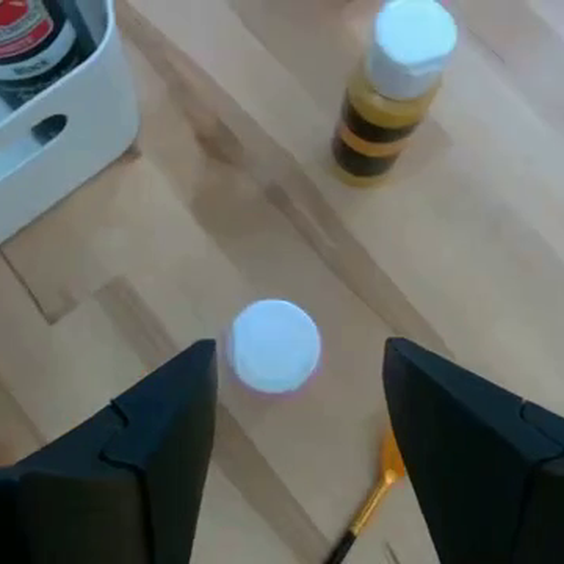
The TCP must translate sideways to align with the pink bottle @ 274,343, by 0.7 cm left.
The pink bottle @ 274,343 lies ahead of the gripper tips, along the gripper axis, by 3.4 cm.
